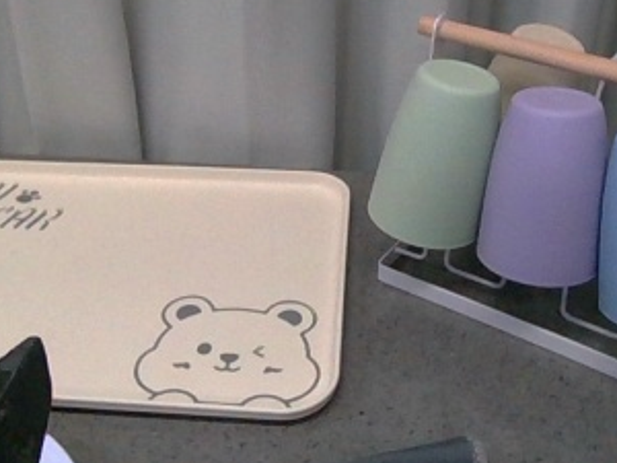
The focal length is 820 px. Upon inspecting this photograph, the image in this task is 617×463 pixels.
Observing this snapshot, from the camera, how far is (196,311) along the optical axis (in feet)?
1.886

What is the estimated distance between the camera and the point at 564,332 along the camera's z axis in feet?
1.777

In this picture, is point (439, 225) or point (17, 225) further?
point (17, 225)

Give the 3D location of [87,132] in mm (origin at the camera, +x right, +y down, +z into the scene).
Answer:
(-203, -91, 746)

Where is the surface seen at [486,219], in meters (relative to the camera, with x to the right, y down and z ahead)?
(0.112, -0.008, 0.517)

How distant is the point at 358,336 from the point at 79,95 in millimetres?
347

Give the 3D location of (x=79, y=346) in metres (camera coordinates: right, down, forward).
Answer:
(-0.151, 0.075, 0.544)

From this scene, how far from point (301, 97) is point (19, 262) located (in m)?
0.268

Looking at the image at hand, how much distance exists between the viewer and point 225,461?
466 mm

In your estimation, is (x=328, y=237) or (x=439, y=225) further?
(x=328, y=237)

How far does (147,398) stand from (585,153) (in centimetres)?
29.8

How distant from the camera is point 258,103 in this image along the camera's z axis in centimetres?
70.9

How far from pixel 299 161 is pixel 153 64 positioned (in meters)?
0.155

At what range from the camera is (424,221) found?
0.533 m

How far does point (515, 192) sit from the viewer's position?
491 mm

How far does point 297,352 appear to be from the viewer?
21.23 inches

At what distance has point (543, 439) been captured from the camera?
0.482 metres

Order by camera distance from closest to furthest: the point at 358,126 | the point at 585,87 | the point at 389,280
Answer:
the point at 585,87, the point at 389,280, the point at 358,126

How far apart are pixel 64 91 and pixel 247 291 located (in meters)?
0.271

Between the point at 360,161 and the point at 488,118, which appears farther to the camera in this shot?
the point at 360,161

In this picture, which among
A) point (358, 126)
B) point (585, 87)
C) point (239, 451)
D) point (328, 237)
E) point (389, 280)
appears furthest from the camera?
point (358, 126)

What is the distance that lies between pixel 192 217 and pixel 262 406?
8.66 inches

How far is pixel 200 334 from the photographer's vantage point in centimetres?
55.4
